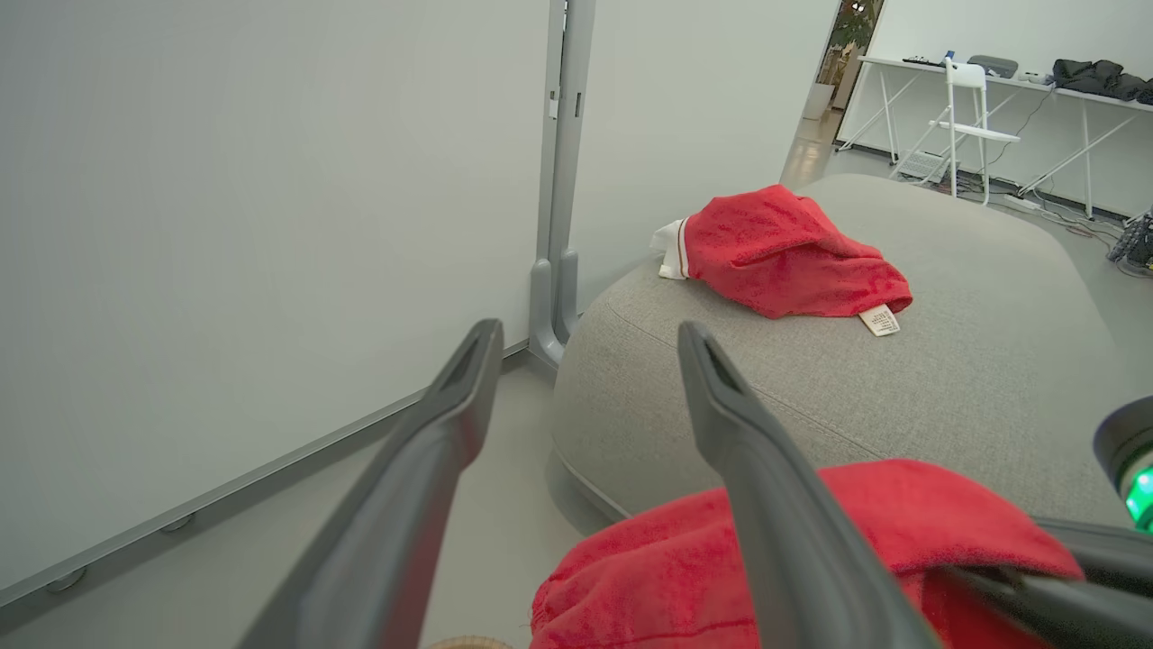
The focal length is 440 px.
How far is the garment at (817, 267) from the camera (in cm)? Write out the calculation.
Actual size ≈ 23.0 cm
Edge pixels: (688, 218), (909, 303)
Size in the image = √((909 - 688)² + (303 - 218)²) = 237 px
Distance = focal length × actual size / size in the image = 440 × 23.0 / 237 = 42.7 cm
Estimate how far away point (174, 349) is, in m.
0.416
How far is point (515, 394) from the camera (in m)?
0.799
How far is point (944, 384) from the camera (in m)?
0.365
